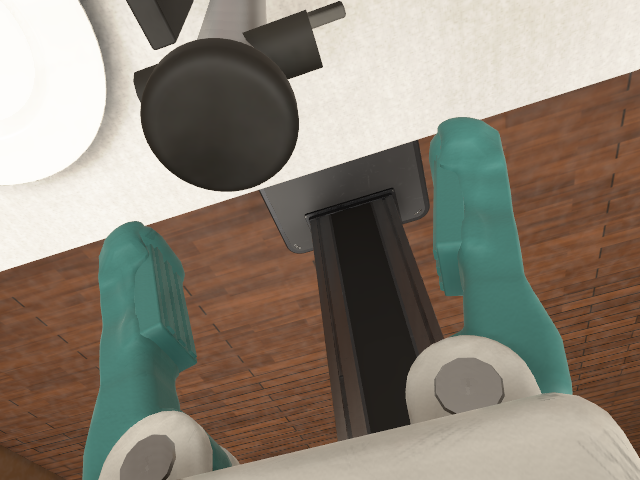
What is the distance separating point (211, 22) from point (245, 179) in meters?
0.055

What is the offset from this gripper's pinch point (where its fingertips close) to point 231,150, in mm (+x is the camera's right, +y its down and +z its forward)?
(-14, -11, -17)

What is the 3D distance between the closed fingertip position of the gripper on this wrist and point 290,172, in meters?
0.372

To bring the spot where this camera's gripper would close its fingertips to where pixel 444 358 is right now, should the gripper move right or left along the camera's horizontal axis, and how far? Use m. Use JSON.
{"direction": "right", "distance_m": 0.025}

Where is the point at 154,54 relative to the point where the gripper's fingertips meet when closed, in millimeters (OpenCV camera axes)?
(-138, -152, 272)

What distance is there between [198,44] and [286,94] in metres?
0.021

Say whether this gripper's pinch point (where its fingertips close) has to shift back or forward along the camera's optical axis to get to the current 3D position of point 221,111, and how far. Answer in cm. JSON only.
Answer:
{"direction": "back", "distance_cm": 2.4}

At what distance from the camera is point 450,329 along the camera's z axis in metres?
1.984

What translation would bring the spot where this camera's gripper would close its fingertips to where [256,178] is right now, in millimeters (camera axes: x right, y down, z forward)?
(-9, -5, -11)

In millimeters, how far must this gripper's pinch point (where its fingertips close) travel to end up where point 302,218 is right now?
1055

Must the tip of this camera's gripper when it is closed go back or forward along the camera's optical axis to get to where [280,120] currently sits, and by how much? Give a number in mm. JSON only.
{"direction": "back", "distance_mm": 21}

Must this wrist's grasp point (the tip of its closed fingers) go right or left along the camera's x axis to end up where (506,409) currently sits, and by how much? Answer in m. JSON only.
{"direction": "right", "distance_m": 0.026}

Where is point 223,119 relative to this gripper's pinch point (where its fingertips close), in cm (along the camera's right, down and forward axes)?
(-1.5, -1.7, -2.2)

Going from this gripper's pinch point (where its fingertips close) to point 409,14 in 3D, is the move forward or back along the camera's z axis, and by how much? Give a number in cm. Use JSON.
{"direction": "forward", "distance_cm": 27.1}

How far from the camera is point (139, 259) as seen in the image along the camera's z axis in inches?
4.31

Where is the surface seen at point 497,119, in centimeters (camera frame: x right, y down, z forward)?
(51.9, -35.3, 131.8)

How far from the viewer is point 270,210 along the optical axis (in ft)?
3.772

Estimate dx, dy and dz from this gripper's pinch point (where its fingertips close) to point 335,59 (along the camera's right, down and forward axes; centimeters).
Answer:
(2.1, -15.5, 29.0)

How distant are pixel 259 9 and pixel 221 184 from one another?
80 millimetres

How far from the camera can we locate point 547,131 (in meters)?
1.361
